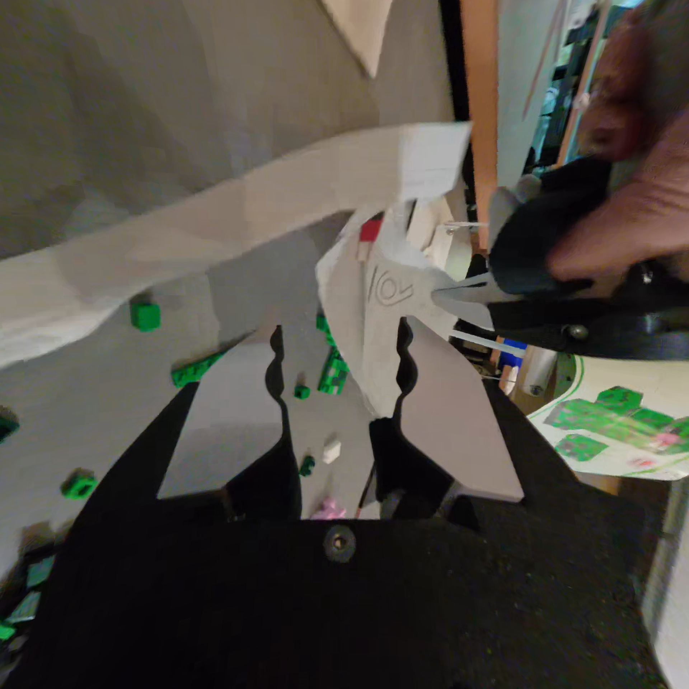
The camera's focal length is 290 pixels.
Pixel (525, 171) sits 1.31 m from the camera.
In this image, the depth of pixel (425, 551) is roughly 0.05 m.
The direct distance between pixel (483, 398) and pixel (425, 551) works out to 0.05 m.
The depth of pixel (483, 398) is 0.08 m.
